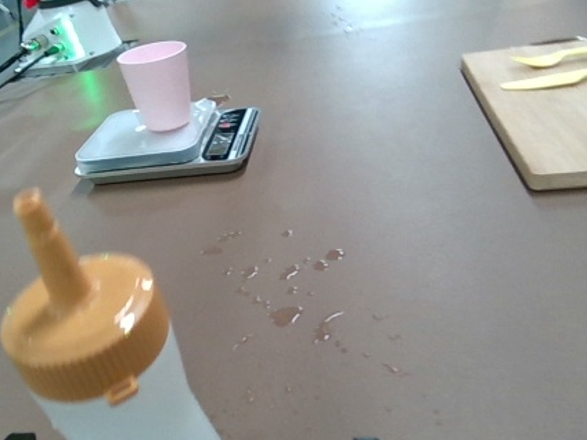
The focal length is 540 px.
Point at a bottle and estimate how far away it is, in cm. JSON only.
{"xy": [87, 339], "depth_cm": 15.8}
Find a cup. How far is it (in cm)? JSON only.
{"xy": [152, 67], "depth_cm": 55.8}
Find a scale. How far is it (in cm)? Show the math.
Pixel: (213, 145)
Endpoints: (80, 148), (256, 132)
Size in pixels = sqrt((256 - 80)^2 + (148 - 132)^2) = 177 px
True size: about 20.5 cm
Distance from the camera = focal length * true size / size in pixels = 540 * 20.5 / 177 = 62.5 cm
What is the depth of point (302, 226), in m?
0.475
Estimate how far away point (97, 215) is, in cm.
56.1
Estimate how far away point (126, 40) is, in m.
1.197
